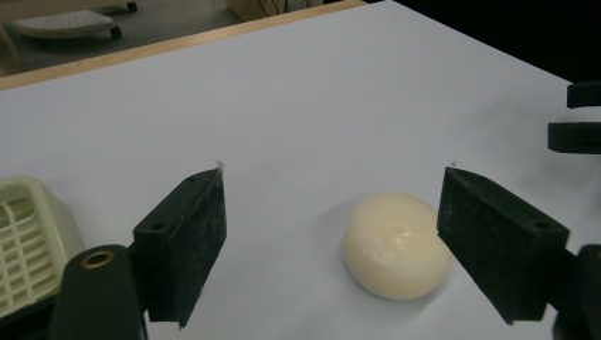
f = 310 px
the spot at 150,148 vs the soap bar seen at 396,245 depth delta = 9.0 centimetres
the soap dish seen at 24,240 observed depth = 19.2 centimetres
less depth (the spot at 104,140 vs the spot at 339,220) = the spot at 339,220
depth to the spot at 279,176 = 25.6 centimetres
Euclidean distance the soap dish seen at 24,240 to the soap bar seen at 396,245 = 22.9 centimetres
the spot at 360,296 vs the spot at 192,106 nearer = the spot at 360,296
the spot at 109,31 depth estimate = 164.5 centimetres
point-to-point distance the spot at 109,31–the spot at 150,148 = 179.7 centimetres
